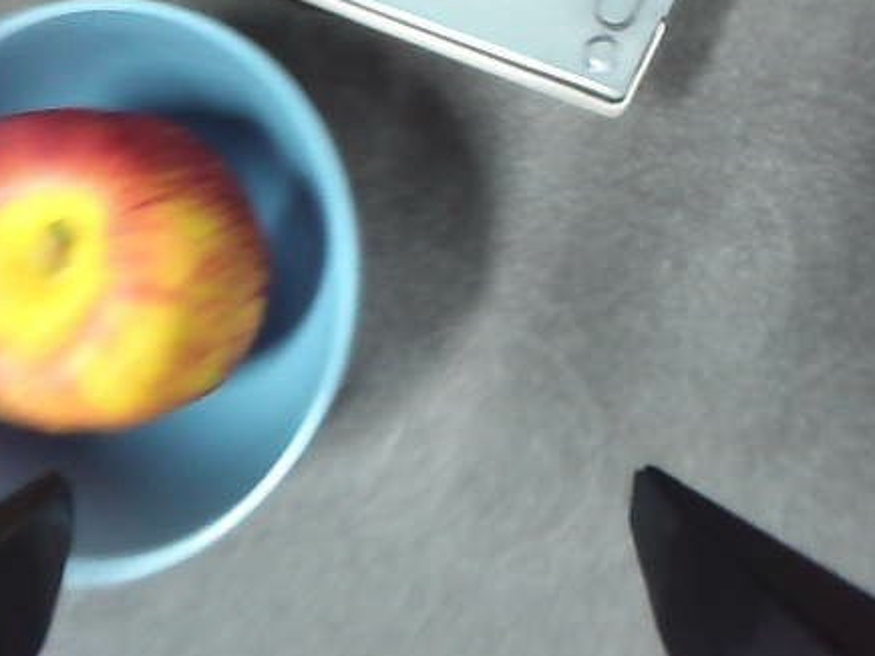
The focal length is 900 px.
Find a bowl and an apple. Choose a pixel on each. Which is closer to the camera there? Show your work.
Bowl: at (169, 483), depth ~ 20.5 cm
Apple: at (85, 268), depth ~ 17.9 cm
Compare the depths: 17.9 < 20.5
Answer: apple
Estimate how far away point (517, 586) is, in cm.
21.6
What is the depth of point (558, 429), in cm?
21.6
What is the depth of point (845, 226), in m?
0.203
